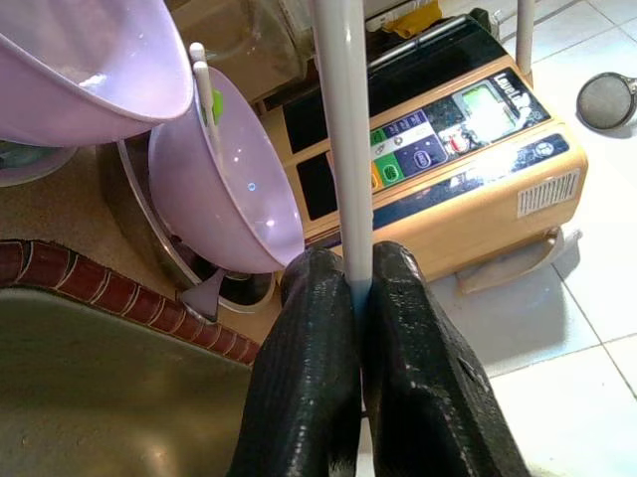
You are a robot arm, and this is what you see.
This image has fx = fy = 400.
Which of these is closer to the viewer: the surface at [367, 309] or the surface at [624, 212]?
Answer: surface at [367, 309]
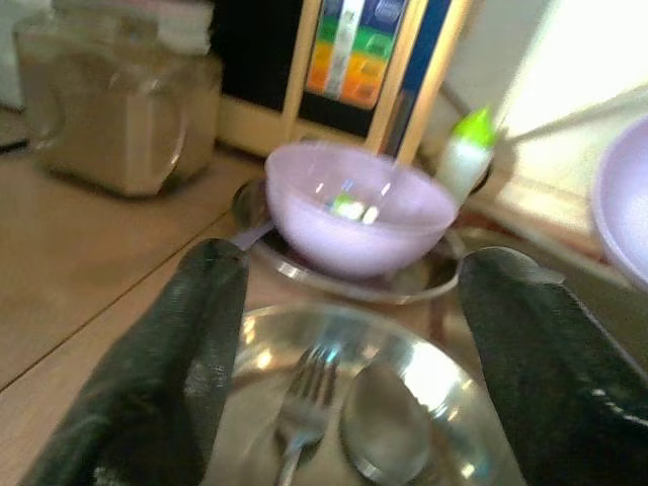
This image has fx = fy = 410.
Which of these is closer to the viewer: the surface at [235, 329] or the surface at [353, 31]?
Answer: surface at [235, 329]
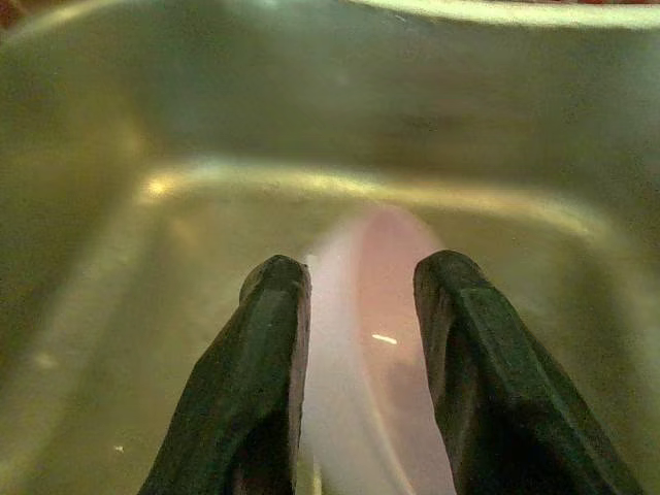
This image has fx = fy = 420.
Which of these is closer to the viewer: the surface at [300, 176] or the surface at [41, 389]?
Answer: surface at [41, 389]
